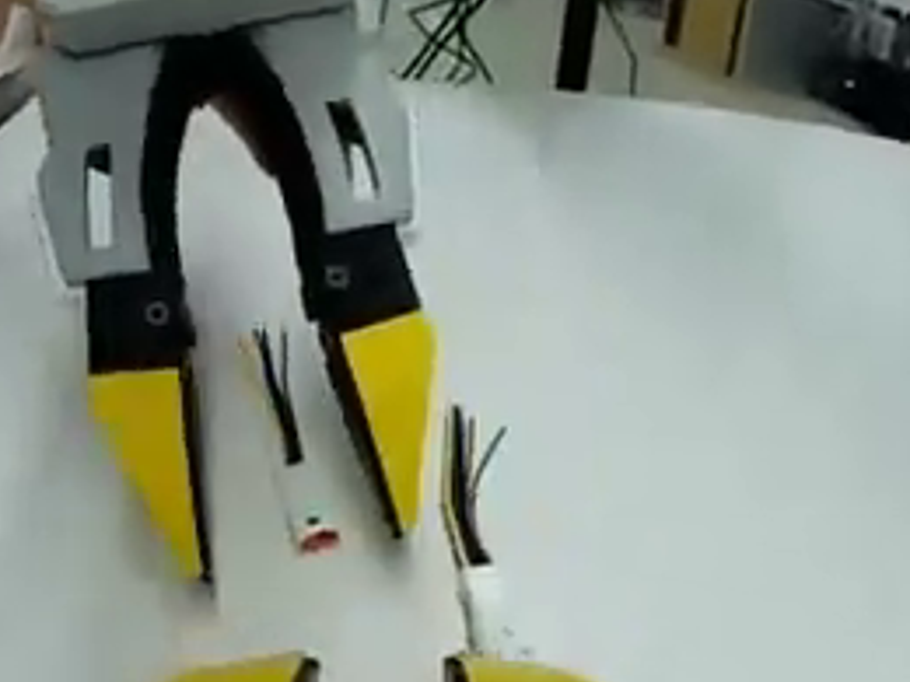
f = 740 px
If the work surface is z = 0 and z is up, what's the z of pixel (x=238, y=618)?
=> ~0.0 inches
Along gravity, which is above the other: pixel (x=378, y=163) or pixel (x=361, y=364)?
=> pixel (x=378, y=163)
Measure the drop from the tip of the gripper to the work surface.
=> ~1.1 inches
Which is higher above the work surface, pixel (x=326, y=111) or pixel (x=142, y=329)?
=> pixel (x=326, y=111)
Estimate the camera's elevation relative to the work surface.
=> ~5.7 inches
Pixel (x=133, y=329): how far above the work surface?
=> ~2.2 inches
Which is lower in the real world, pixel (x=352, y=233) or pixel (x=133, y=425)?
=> pixel (x=133, y=425)
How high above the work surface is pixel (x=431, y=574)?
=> ~0.0 inches
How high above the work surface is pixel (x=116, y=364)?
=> ~2.0 inches
